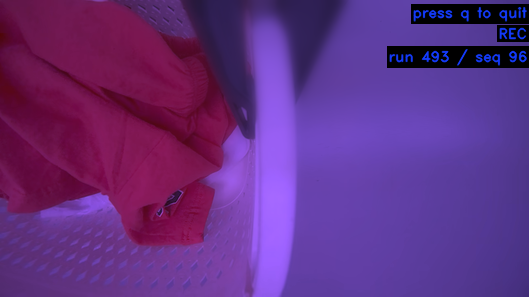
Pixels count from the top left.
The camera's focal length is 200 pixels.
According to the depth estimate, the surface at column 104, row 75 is 124 mm from the camera.
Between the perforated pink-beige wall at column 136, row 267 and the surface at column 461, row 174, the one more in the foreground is the perforated pink-beige wall at column 136, row 267.
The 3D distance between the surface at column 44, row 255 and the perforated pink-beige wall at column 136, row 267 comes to 86 mm.
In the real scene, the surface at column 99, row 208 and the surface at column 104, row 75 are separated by 161 mm, point to point.
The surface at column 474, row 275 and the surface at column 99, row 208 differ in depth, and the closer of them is the surface at column 99, row 208.
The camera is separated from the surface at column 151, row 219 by 160 mm.
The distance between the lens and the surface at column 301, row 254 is 379 mm.
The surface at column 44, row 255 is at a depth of 157 mm.
